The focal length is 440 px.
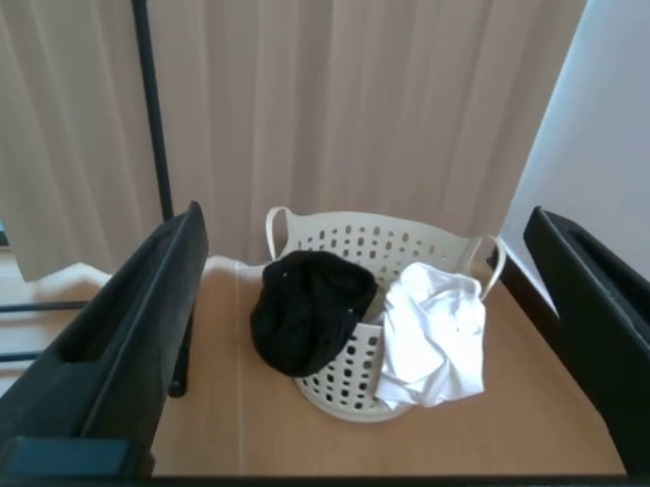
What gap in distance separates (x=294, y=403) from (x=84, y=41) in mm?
929

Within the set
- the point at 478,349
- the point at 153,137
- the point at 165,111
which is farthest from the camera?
the point at 165,111

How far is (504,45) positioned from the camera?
1106mm

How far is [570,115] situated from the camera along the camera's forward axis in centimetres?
113.6

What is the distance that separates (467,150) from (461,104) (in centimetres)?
13.9

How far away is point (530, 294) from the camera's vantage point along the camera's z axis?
1.293 m

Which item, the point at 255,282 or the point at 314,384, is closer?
the point at 314,384

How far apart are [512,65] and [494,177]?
318 millimetres

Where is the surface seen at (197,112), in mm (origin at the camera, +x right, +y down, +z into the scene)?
(-314, -322, 1092)

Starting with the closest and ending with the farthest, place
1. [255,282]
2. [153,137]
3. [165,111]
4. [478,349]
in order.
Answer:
[478,349]
[153,137]
[165,111]
[255,282]

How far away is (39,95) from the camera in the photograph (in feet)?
3.271

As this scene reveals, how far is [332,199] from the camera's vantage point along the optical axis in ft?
4.111

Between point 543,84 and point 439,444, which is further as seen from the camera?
point 543,84

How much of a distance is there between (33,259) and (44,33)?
22.52 inches

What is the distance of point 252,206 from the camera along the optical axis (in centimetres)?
121.8

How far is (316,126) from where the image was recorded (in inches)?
44.65

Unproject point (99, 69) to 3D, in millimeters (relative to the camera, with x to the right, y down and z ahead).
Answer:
(-512, -395, 1005)

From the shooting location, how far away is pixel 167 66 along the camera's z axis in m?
1.005

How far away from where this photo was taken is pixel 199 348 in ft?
3.642

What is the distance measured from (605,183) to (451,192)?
0.404 meters

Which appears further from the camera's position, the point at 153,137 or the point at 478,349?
the point at 153,137

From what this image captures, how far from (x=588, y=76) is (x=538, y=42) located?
0.151 m

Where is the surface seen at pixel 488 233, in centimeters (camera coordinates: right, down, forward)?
(52.4, -3.2, 140.1)
